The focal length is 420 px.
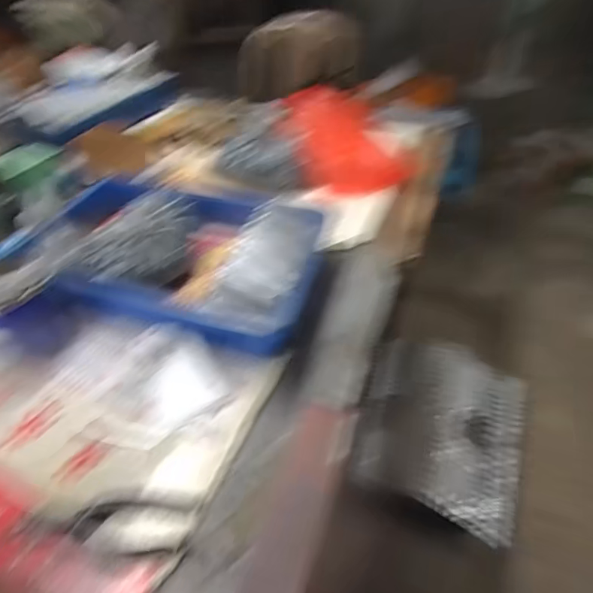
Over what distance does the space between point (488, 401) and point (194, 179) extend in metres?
0.92

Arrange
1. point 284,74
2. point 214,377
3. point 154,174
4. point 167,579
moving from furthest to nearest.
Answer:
point 284,74 > point 154,174 > point 214,377 > point 167,579

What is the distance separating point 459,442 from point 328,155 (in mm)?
715

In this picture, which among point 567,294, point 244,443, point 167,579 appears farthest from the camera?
point 567,294

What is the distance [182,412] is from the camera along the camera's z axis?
1.557ft

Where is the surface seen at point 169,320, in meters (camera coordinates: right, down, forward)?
(-0.167, 0.029, 0.524)

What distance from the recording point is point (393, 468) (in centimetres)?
100.4

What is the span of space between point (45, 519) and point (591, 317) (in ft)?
7.33

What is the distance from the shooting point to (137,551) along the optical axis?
0.37 m

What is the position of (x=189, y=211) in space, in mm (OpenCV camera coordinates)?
(-174, -136, 638)

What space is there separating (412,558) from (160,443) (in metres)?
0.76

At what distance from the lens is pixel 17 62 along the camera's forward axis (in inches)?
40.67

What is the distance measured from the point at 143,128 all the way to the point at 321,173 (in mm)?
506

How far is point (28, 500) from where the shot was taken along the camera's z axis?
0.39 metres

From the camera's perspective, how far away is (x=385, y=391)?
1.21 metres

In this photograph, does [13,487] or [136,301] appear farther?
[136,301]

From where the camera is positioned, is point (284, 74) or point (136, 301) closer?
point (136, 301)

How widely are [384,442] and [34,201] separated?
0.91 m

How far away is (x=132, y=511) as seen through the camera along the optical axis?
395mm

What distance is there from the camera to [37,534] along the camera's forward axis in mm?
366

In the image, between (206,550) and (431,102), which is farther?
(431,102)

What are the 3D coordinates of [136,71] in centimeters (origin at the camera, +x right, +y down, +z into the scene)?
(-43.5, -60.7, 104.2)

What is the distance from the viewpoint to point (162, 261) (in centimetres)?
58.8
